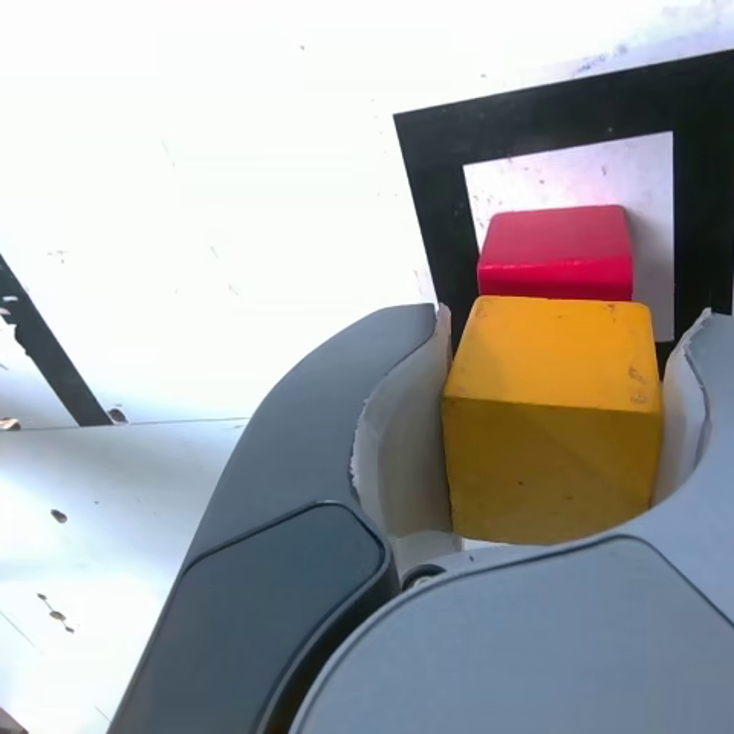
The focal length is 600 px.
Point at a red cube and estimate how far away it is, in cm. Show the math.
Pixel: (557, 253)
Edges: (480, 253), (632, 253)
Size in the image = 632 - 480 = 152 px
Actual size ~ 4.1 cm
Distance from the camera = focal length * actual size / size in the image = 600 * 4.1 / 152 = 16.2 cm
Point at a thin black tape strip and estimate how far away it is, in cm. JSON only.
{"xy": [22, 329], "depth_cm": 25.5}
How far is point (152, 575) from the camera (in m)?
0.351
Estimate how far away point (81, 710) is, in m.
0.492
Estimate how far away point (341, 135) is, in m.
0.185
